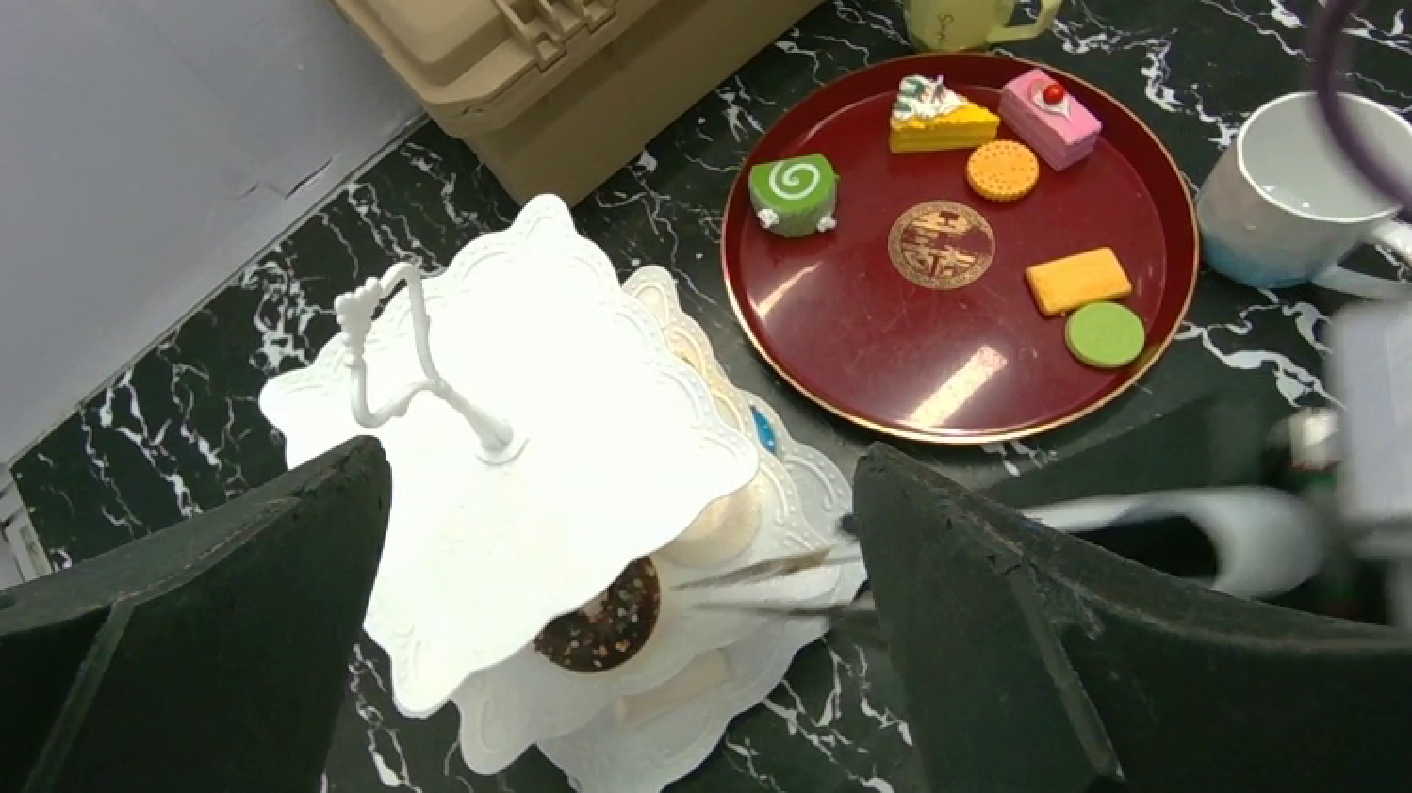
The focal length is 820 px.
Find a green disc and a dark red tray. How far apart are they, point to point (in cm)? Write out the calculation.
Green disc: at (1103, 332), depth ≈ 51.0 cm
Dark red tray: at (943, 366), depth ≈ 53.3 cm
Offset across the image ≈ 9.6 cm
Depth offset = 53.3 − 51.0 = 2.3 cm
Distance = √(offset across the image² + depth offset²) = √(9.6² + 2.3²) = 9.9 cm
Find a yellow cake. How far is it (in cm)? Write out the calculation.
Position in the image: (937, 121)
Opposite edges: (892, 113), (994, 113)
Size in the image = 994 − 892 = 102 px
Actual size ≈ 6.9 cm
Distance from the camera = focal length × actual size ÷ size in the image = 820 × 6.9 ÷ 102 = 55.5 cm
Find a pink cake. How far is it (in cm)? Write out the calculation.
Position in the image: (1054, 125)
Opposite edges: (1010, 83), (1086, 153)
Size in the image = √((1086 − 1010)² + (153 − 83)²) = 103 px
Actual size ≈ 7.1 cm
Distance from the camera = focal length × actual size ÷ size in the image = 820 × 7.1 ÷ 103 = 56.5 cm
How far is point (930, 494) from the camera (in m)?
0.11
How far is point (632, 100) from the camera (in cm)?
59.8
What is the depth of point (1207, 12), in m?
0.59
